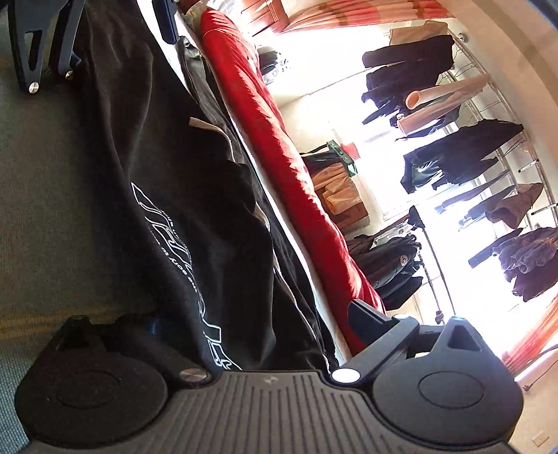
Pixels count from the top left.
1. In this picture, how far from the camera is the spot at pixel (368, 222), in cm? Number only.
197
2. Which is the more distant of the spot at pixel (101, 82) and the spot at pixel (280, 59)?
spot at pixel (280, 59)
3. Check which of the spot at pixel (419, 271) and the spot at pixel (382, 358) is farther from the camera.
spot at pixel (419, 271)
